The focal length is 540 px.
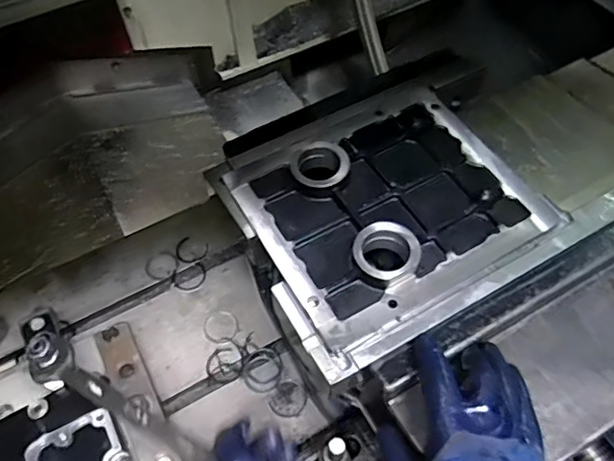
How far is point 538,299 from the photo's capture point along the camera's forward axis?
46.5 cm

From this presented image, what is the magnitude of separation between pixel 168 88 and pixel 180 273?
0.731m

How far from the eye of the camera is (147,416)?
1.559 feet

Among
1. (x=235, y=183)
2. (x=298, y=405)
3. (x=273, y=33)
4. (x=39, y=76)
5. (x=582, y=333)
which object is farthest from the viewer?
(x=273, y=33)

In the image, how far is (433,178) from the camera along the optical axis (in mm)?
524

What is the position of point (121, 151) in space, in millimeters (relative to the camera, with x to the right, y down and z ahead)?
(-388, -166, 1135)

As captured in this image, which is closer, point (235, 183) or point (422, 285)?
point (422, 285)

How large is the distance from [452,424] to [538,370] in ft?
0.369

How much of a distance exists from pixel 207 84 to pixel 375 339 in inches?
41.96

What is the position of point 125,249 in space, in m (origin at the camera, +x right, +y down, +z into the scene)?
(-0.242, 0.025, 0.722)

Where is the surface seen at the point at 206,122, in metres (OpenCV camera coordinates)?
(-0.233, -0.250, 1.254)

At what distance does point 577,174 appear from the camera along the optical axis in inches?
32.81

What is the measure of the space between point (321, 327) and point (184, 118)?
91.0 cm

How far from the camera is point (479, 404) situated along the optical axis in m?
0.393

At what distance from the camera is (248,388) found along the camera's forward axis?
62.0 cm

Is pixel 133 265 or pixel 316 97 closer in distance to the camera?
pixel 133 265

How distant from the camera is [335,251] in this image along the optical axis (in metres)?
0.484

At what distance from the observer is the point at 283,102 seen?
4.487 ft

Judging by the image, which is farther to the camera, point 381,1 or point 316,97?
point 316,97

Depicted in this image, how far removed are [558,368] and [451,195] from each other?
17.6 centimetres

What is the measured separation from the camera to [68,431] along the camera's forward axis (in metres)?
0.554

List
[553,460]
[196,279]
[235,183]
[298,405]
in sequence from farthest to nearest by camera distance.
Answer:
1. [196,279]
2. [298,405]
3. [235,183]
4. [553,460]

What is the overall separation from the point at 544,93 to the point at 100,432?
828 mm
